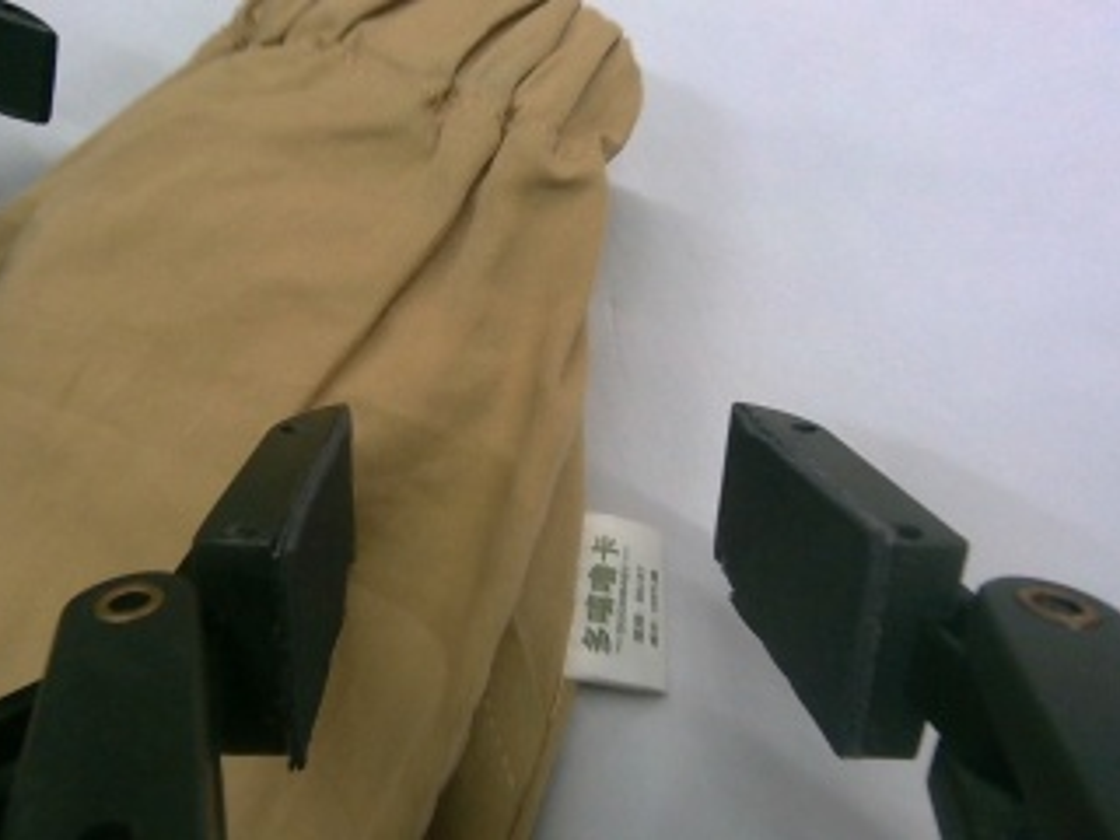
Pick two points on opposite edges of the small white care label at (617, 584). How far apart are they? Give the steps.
Actual size ≈ 2.6 cm
Endpoints: (617, 516), (617, 684)
Apparent size = 684 - 516 = 168 px
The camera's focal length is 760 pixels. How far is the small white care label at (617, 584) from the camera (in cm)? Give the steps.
Distance from the camera = focal length * actual size / apparent size = 760 * 2.6 / 168 = 11.8 cm
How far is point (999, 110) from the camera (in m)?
0.155
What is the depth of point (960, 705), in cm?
6.3
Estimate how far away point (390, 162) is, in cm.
15.8
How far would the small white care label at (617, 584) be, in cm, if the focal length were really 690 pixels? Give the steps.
Distance from the camera = focal length * actual size / apparent size = 690 * 2.6 / 168 = 10.7 cm
